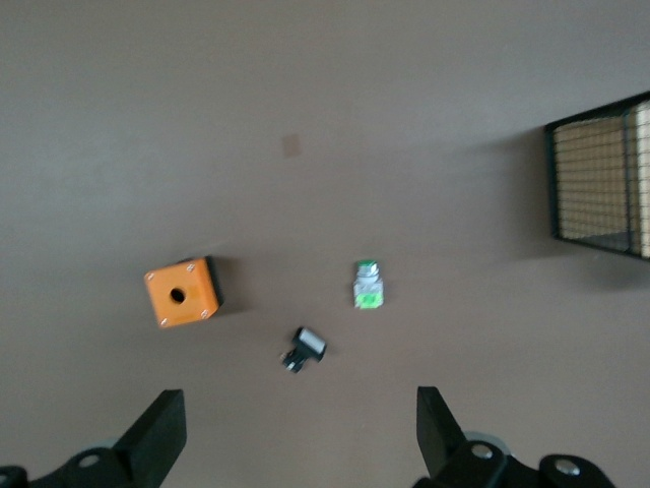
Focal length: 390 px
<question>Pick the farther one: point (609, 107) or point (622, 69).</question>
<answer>point (622, 69)</answer>
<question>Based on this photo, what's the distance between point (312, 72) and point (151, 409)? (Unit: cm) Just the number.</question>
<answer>49.4</answer>
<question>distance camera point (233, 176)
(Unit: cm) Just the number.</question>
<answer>55.5</answer>
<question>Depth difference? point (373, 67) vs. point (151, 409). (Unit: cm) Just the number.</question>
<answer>39.3</answer>
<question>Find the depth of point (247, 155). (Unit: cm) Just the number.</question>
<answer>55.0</answer>
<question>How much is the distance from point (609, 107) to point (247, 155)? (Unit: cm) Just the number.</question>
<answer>43.2</answer>
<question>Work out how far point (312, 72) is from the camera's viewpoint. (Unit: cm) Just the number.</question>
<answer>52.9</answer>
